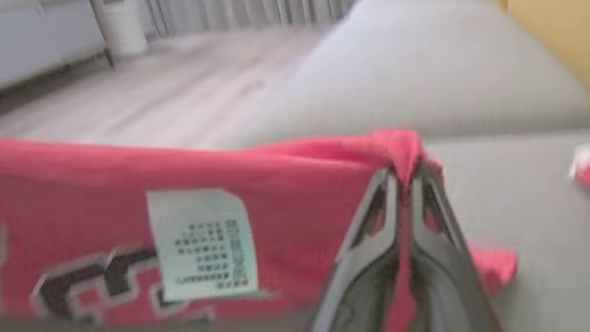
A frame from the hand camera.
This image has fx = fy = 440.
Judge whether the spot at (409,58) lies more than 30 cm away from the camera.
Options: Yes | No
Yes
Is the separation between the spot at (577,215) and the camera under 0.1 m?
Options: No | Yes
No
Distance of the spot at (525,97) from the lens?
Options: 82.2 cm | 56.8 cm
56.8 cm
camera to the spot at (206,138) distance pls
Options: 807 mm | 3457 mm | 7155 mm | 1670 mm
1670 mm
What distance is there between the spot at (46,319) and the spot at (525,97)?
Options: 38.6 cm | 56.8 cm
56.8 cm
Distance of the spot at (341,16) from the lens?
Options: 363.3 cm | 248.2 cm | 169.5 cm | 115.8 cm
363.3 cm
